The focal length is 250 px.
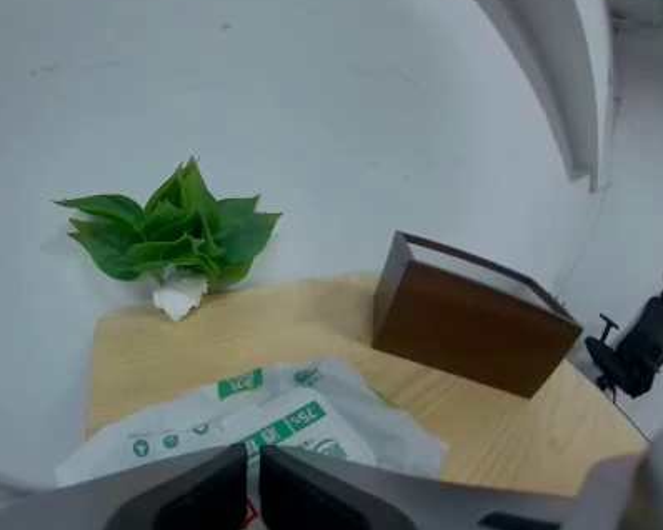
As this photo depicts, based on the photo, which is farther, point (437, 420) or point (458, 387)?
point (458, 387)

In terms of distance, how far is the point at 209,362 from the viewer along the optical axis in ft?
0.598

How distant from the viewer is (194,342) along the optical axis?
0.199 meters

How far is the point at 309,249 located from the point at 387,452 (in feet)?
0.950

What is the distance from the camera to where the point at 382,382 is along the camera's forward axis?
0.215 meters

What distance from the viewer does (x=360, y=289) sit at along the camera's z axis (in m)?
0.382

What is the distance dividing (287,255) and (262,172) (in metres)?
0.115

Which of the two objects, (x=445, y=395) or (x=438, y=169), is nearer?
(x=445, y=395)

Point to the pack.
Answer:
(270, 420)

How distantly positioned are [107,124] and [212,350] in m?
0.239

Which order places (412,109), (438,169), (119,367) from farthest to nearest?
(438,169)
(412,109)
(119,367)

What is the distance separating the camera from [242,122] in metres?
0.250

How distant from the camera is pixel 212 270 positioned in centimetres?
23.4

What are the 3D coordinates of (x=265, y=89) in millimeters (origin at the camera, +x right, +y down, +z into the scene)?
(-59, -195, 253)

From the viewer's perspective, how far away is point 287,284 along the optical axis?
34.8 centimetres

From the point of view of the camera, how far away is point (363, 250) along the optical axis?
437mm

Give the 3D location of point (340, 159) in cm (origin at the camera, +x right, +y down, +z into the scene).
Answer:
(1.6, -14.2, 34.5)

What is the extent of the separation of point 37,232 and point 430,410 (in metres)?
0.408
